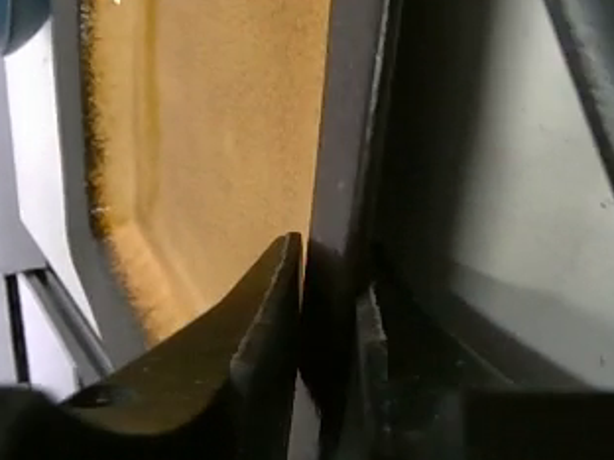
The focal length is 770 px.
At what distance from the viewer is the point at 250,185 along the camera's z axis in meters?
0.189

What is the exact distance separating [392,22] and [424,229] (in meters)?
0.043

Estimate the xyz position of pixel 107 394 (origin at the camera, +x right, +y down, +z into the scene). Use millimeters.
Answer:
(-20, 16, 80)

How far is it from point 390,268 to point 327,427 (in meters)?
0.031

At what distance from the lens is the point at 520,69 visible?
0.111 metres

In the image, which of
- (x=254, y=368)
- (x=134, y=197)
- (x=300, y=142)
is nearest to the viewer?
(x=254, y=368)

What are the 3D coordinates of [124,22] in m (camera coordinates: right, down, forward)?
(-0.056, -0.065, 0.240)

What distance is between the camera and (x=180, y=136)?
0.226 meters

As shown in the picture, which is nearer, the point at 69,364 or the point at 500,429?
the point at 500,429

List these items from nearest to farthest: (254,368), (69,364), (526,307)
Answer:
(254,368) < (526,307) < (69,364)

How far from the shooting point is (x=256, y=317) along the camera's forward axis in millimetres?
104

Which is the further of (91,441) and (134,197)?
(134,197)

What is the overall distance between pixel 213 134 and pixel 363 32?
98mm

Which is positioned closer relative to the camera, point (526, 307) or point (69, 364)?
point (526, 307)

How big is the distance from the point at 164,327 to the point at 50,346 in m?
0.332

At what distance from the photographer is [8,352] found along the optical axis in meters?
0.665

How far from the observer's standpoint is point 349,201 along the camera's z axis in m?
0.121

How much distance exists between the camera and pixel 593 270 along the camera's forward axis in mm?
105

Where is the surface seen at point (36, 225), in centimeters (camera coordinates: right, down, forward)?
(-18.5, -0.4, 54.3)

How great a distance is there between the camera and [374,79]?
11.2 cm

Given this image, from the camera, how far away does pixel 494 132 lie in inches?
4.64
